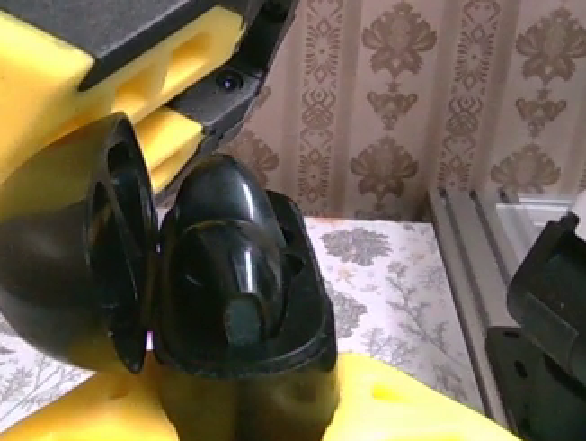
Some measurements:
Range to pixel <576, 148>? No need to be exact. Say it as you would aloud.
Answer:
seven hundred five millimetres
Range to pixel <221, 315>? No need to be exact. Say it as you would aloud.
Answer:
seventy-one millimetres
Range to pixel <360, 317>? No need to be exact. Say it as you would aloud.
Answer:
five hundred sixty millimetres
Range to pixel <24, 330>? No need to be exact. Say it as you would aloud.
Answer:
seventy millimetres
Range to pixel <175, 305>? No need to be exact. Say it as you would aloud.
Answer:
seventy-four millimetres
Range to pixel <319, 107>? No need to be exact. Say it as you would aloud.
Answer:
six hundred eighty-five millimetres
